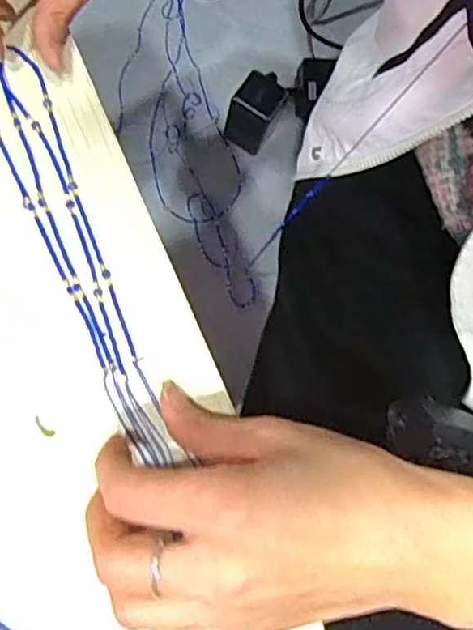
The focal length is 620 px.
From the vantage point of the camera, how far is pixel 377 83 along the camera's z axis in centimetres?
35.3

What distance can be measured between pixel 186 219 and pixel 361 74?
436 mm

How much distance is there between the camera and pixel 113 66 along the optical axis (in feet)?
2.65

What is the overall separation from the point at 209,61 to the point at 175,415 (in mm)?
666

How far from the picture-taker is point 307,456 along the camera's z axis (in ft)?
0.79

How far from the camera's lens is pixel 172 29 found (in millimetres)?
816

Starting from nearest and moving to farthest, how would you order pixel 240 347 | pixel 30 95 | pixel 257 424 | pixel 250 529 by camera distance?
pixel 250 529 < pixel 257 424 < pixel 30 95 < pixel 240 347

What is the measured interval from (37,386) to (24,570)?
7.8 cm

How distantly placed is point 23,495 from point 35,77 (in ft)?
0.66

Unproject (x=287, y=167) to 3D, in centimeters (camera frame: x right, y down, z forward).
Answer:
(6.8, -19.9, 80.7)

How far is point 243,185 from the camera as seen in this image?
80.3cm

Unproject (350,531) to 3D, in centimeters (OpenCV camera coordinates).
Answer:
(3.8, 7.2, 23.2)

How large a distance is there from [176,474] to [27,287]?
0.14 meters

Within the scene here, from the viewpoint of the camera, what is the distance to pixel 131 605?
239mm

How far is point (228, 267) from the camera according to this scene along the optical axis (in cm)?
78.6

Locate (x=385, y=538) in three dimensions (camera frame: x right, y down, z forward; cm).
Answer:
(5.1, 7.4, 23.5)

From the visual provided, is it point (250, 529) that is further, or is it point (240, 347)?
point (240, 347)

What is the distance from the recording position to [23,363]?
1.019 ft

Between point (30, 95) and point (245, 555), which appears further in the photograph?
point (30, 95)

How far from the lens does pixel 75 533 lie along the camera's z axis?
29.4 cm

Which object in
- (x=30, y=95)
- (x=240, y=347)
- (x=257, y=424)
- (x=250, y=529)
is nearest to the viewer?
(x=250, y=529)

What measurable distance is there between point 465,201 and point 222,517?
0.23 m

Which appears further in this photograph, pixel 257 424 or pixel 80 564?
pixel 80 564
